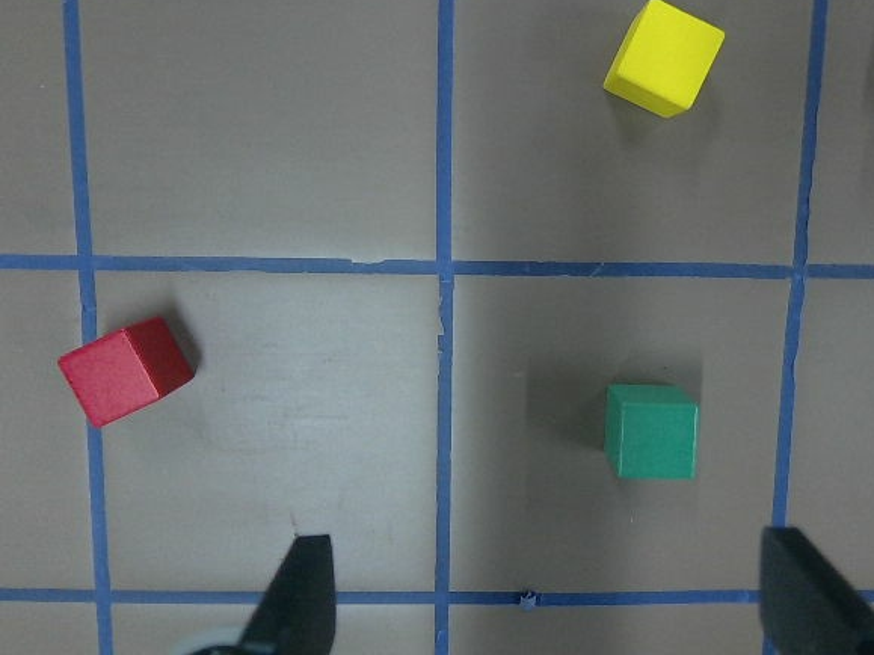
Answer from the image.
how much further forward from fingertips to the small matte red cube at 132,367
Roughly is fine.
Approximately 26 cm
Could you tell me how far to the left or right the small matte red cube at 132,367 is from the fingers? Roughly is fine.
23 cm left
